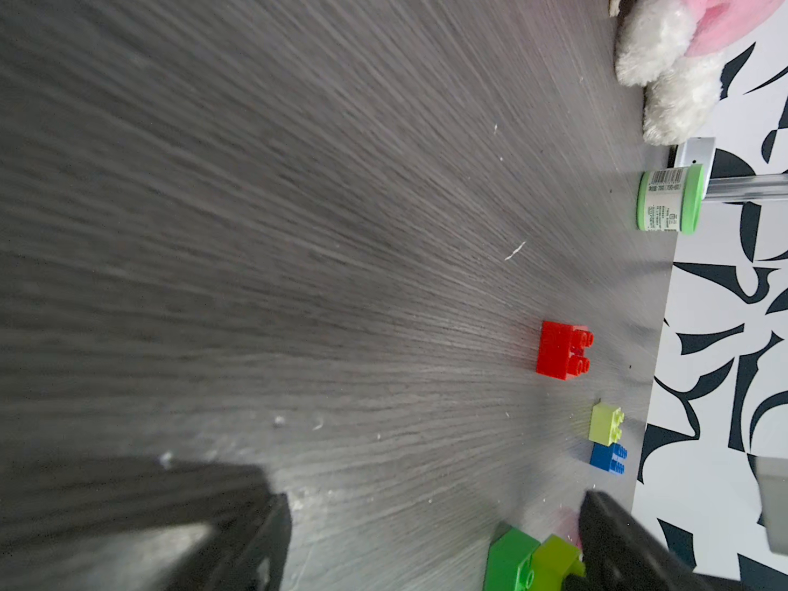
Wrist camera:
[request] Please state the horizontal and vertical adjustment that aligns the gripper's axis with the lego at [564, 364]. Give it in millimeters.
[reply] Shift 82 mm to the right and 38 mm down.
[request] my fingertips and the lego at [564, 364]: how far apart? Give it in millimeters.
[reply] It measures 150 mm.
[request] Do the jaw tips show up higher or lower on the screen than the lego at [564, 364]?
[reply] In the shot, the jaw tips appear lower than the lego at [564, 364].
